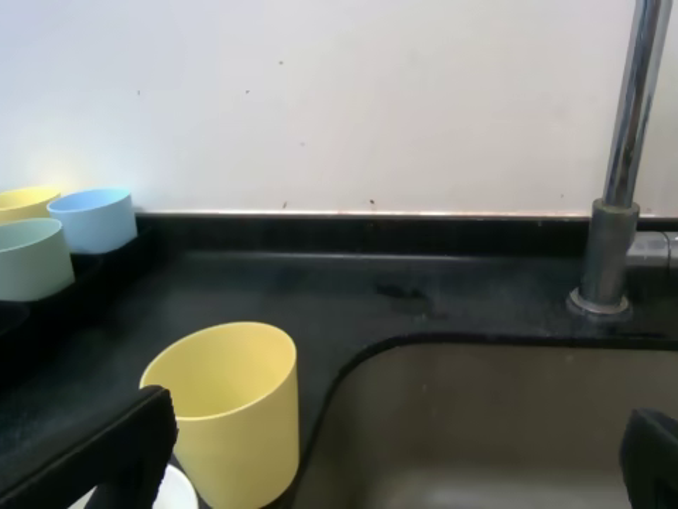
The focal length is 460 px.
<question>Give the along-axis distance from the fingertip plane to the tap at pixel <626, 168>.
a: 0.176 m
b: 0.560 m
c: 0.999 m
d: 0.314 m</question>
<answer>d: 0.314 m</answer>
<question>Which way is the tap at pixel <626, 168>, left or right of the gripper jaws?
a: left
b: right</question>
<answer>b: right</answer>
